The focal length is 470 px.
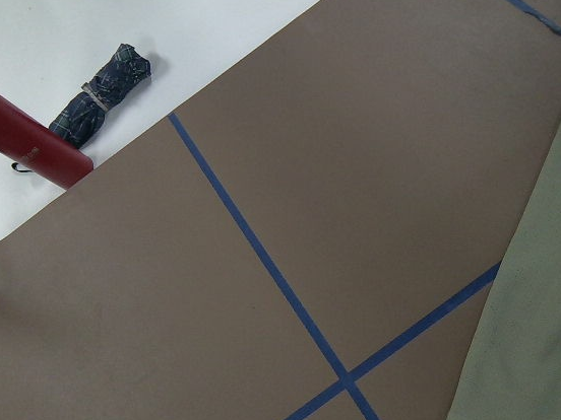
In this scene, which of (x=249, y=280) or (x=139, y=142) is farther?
(x=139, y=142)

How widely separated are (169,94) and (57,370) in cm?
45.0

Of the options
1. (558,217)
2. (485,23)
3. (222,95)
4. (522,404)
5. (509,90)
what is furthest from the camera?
(222,95)

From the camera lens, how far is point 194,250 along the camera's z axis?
542 millimetres

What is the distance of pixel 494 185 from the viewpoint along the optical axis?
469mm

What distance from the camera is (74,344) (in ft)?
1.78

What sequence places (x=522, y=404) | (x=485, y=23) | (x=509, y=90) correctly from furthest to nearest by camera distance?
(x=485, y=23)
(x=509, y=90)
(x=522, y=404)

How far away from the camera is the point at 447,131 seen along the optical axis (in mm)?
504

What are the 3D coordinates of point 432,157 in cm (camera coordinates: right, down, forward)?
(16.1, -5.5, 49.8)

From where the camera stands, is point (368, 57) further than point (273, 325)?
Yes

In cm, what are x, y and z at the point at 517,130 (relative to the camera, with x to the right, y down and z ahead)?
(24.3, -8.2, 48.1)

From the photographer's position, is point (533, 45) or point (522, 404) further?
point (533, 45)

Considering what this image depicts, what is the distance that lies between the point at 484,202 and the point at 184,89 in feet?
1.67

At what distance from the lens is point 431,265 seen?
458 mm

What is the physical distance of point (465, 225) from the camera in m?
0.46

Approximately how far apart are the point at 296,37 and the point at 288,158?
0.17 m

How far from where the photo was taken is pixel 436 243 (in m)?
0.46

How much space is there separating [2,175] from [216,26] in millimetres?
457

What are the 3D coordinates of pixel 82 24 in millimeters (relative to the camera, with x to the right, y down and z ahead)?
(-378, -355, 913)

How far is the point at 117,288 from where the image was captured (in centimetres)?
55.4

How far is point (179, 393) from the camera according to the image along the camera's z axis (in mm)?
486

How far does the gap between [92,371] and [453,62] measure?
531 millimetres

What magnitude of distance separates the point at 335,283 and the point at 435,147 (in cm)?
18.0
